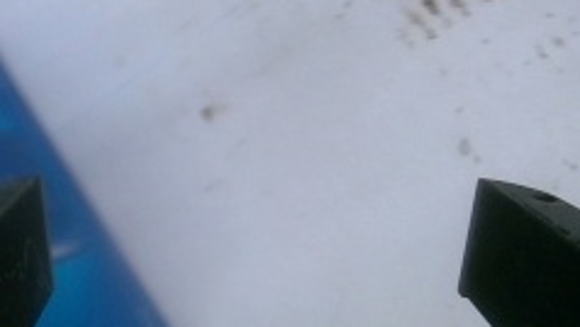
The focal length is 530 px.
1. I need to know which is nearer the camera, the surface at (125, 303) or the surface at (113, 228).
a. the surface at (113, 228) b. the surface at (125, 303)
b.
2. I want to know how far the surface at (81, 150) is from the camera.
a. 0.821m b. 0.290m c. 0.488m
b.
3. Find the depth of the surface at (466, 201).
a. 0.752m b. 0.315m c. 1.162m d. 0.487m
b.
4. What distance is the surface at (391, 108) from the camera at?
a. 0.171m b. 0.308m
b.
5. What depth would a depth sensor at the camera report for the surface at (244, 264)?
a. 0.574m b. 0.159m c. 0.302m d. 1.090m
c.
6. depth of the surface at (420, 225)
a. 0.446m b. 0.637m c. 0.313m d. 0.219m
c.
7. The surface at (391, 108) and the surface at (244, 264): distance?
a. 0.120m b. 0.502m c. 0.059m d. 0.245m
a.
